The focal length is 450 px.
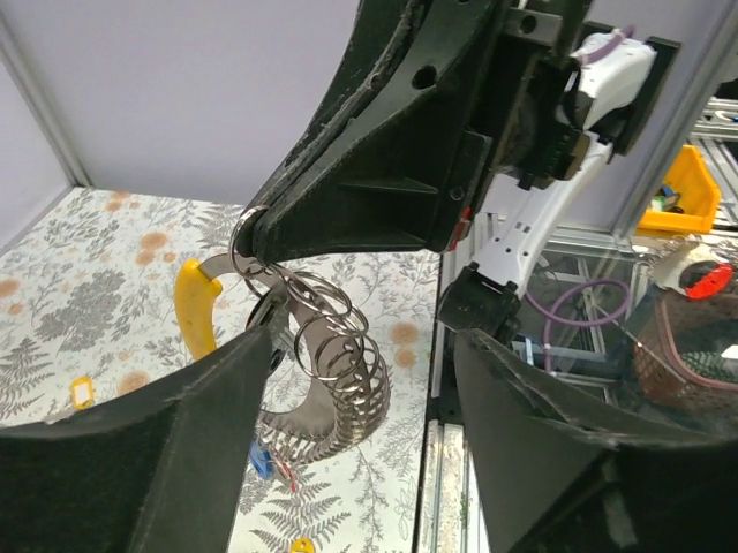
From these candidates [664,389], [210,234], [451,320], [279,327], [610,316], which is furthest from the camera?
[210,234]

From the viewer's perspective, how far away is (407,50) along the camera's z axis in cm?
15.5

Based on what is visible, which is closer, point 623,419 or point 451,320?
point 623,419

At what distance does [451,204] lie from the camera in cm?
17.8

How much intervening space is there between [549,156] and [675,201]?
0.705 m

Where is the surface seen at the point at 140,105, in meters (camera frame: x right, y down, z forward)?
(-0.398, -0.305, 0.763)

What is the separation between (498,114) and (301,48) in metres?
0.576

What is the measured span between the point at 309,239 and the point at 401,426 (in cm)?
43.1

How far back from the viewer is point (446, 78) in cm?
15.0

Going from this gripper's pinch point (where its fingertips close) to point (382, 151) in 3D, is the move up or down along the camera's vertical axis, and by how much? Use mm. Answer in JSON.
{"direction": "up", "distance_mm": 64}

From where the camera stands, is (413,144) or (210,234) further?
(210,234)

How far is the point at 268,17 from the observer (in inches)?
24.87

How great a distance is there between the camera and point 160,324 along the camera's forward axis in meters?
0.629

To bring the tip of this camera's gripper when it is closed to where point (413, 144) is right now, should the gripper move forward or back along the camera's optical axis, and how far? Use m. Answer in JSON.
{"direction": "forward", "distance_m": 0.021}

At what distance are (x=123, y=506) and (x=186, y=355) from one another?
1.886 ft

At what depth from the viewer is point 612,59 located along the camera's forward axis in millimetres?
384

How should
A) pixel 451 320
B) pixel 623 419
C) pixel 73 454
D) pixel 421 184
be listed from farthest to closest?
pixel 451 320, pixel 421 184, pixel 623 419, pixel 73 454

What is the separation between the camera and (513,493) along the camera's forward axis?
0.095m

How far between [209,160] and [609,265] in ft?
2.375

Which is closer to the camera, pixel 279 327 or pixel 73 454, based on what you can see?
pixel 73 454

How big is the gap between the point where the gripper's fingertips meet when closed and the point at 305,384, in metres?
0.440

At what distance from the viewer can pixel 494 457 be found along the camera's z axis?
110mm

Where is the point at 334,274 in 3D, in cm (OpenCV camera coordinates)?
(-5.7, -1.2, 70.0)

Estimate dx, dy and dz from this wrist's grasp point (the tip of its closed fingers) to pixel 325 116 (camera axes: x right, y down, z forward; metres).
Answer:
(-0.012, -0.074, 0.000)

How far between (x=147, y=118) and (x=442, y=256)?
56.6 cm

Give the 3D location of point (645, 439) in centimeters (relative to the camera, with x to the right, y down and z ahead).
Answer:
(3.8, 2.2, 6.1)

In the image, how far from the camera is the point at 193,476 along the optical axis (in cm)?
8.7
